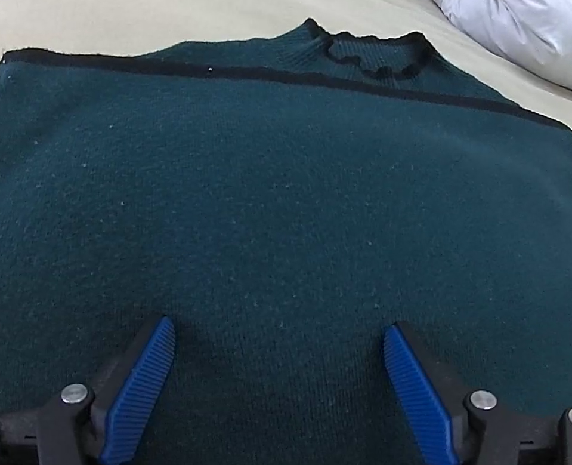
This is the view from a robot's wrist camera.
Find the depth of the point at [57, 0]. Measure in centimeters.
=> 20.2 centimeters
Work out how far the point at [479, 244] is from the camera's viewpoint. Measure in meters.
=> 0.150 meters
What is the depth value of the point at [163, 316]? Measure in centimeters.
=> 10.1 centimeters
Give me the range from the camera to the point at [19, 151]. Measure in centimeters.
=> 11.9 centimeters
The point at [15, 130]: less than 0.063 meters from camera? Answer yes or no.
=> no
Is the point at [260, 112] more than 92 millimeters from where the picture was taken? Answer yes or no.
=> yes
